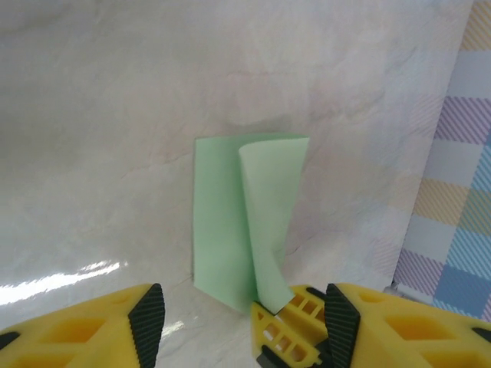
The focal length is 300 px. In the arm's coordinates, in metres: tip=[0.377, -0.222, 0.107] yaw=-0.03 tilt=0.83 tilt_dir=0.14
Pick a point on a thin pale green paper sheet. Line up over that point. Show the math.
Thin pale green paper sheet: at (246, 174)
Spot straight below the gripper: (117, 221)
Offset right in the picture ~ 0.087 m
Offset up in the picture ~ 0.005 m
Picture right, in the arm's axes = (cos(yaw), sin(yaw)) = (cos(-0.03), sin(-0.03)) = (1.000, -0.030)
Picture up, in the arm's axes = (-sin(yaw), cos(yaw)) = (0.030, 1.000)
Move = offset right * picture right + offset up * picture up = 0.087 * (1.000, -0.030) + 0.005 * (0.030, 1.000) = (0.087, 0.002) m
New position = tip + move = (0.377, -0.222) + (0.087, 0.002) = (0.464, -0.220) m
Distance to move = sqrt(0.087**2 + 0.002**2) = 0.087 m
Lined up before the move (within 0.02 m)? 0.087 >= 0.02, so no
